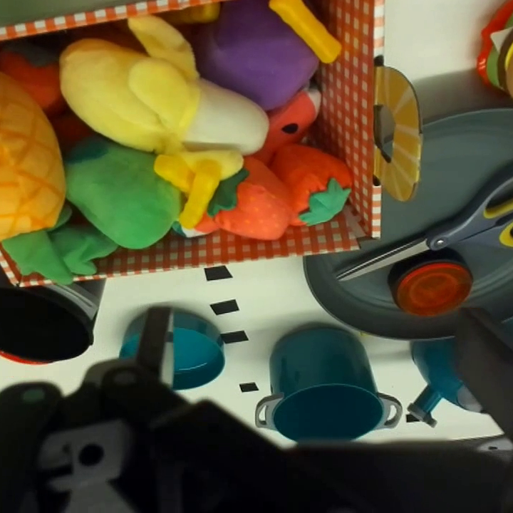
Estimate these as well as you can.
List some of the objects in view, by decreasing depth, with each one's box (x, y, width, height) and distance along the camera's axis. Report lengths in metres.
- blue plastic cup: [120, 310, 105, 80], 0.587 m
- blue plastic cup: [255, 327, 148, 115], 0.562 m
- strawberry plush toy: [270, 144, 82, 82], 0.335 m
- green plush toy: [1, 205, 117, 79], 0.316 m
- green plush toy: [65, 135, 117, 114], 0.308 m
- banana plush toy: [60, 16, 209, 212], 0.301 m

